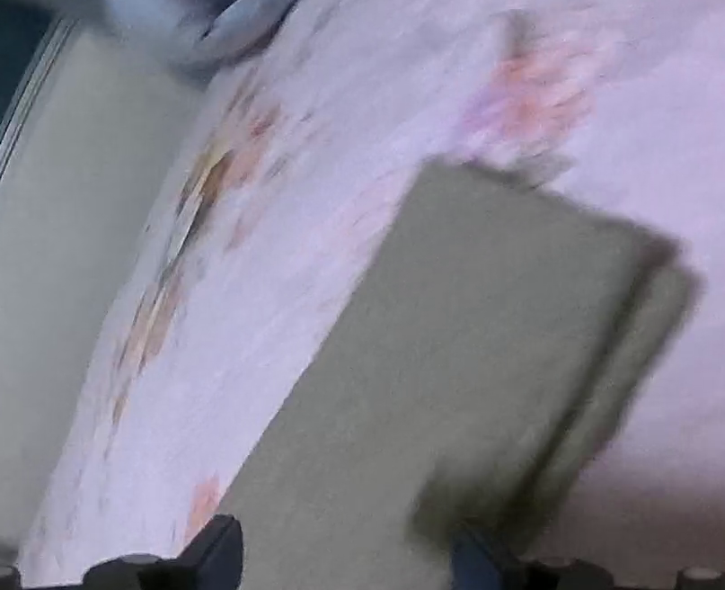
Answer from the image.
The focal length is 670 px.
**Question:** Pixel <620, 183> is it farther from camera than pixel <16, 512>? Return a boolean.
**Answer:** False

**Question:** Tell me the distance from the viewpoint to pixel <3, 306>. Round it.
**Answer:** 170 cm.

**Question:** From this vantage point, how far off is pixel <473, 29>? Round it.
**Answer:** 33 cm.

**Question:** What is the depth value of pixel <572, 236>? Round it.
**Answer:** 19 cm.

**Question:** How far back from the lens is pixel <34, 196>? Round it.
**Answer:** 169 cm.

**Question:** What's the distance between pixel <3, 306> and pixel <34, 196>? Round it.
**Answer:** 32 cm.

**Question:** Pixel <198, 34> — depth? Round it.
**Answer:** 81 cm.

